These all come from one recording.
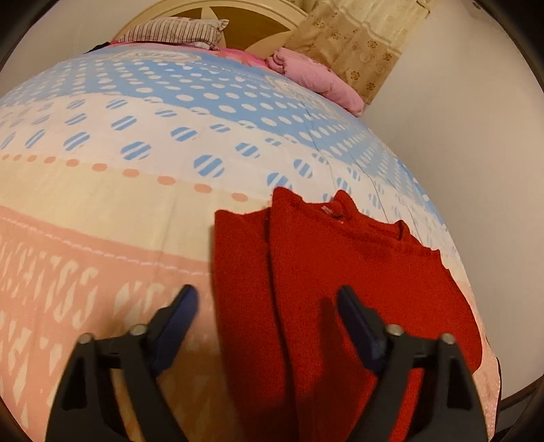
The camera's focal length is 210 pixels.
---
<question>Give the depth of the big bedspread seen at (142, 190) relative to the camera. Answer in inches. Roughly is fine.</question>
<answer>6</answer>
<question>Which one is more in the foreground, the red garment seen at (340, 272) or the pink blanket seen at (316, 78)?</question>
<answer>red garment</answer>
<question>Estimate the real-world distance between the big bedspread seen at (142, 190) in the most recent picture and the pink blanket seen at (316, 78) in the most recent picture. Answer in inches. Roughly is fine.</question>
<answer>44</answer>
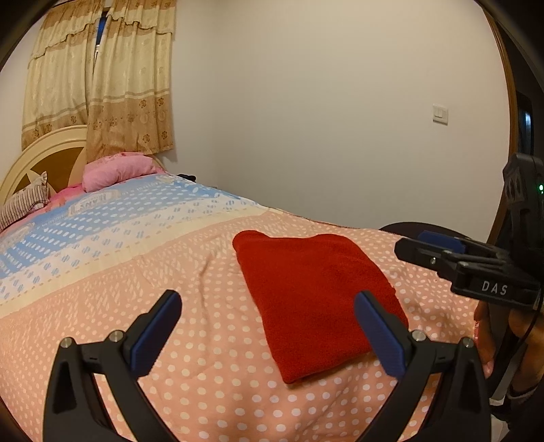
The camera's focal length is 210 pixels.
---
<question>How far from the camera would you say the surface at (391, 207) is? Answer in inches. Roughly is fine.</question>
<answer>47</answer>
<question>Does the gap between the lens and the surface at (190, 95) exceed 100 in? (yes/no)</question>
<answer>No</answer>
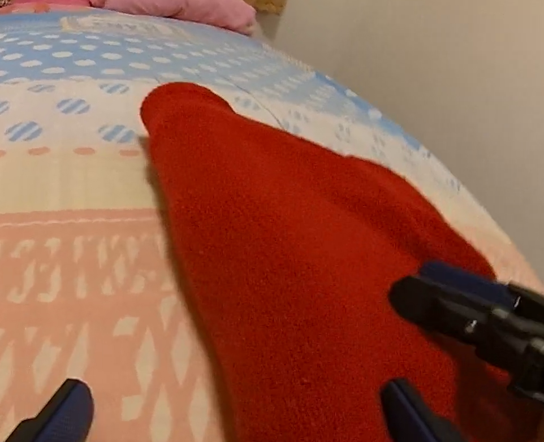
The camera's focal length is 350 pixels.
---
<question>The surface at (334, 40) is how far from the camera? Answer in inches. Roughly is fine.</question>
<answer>76</answer>
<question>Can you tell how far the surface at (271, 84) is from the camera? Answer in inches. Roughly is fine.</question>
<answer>21</answer>
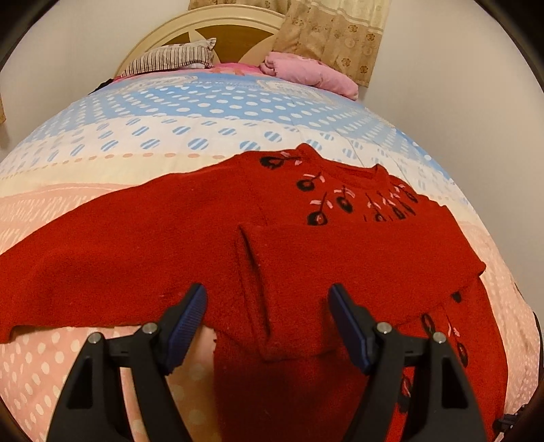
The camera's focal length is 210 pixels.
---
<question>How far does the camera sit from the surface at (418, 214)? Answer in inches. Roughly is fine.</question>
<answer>10</answer>
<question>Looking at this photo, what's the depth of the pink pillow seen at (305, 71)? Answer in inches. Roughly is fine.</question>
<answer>36</answer>
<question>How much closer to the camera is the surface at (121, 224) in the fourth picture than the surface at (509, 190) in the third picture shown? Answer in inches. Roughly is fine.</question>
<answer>43</answer>
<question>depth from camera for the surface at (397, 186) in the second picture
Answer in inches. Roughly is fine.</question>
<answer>44</answer>
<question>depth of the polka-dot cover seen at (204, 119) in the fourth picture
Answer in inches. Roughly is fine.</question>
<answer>13</answer>
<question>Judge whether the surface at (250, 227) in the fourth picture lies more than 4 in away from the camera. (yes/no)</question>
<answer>Yes</answer>
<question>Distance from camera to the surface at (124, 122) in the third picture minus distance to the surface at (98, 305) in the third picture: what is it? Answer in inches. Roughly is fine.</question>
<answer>5</answer>
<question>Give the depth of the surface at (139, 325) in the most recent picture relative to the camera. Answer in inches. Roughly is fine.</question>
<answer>4</answer>
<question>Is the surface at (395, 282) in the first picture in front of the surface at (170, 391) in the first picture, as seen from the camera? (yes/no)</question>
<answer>No</answer>
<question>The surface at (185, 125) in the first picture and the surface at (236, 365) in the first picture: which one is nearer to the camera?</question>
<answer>surface at (236, 365) in the first picture</answer>
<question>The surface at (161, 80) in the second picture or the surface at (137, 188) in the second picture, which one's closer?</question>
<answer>surface at (137, 188) in the second picture</answer>
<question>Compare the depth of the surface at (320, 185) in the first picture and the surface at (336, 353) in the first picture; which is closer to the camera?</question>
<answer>surface at (336, 353) in the first picture</answer>
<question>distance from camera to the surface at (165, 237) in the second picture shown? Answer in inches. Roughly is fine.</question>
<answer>20</answer>
